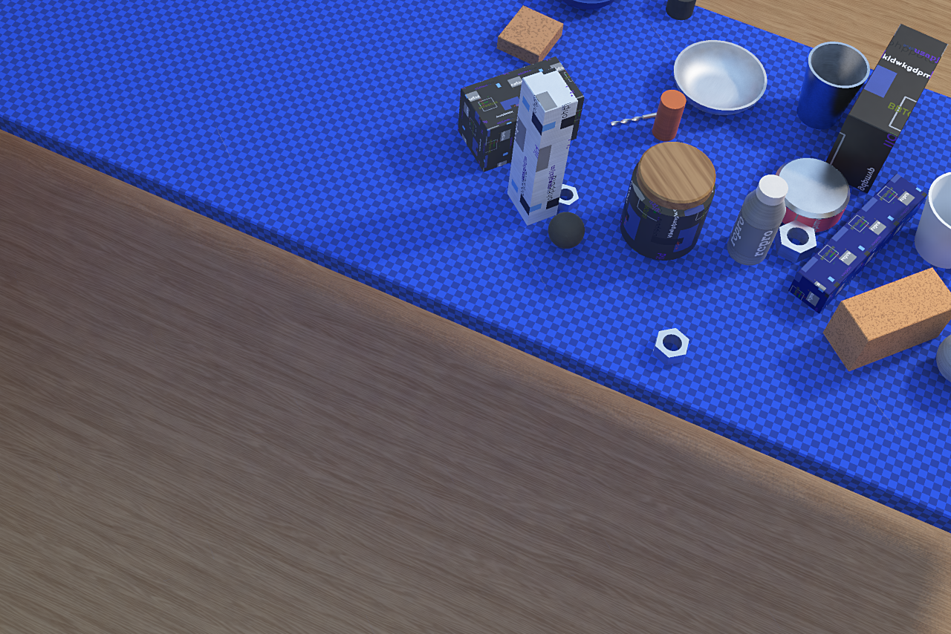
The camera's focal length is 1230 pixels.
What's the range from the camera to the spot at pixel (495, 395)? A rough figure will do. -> 1.9 m
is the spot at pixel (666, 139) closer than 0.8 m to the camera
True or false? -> False
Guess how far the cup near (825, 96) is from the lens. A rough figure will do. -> 1.4 m
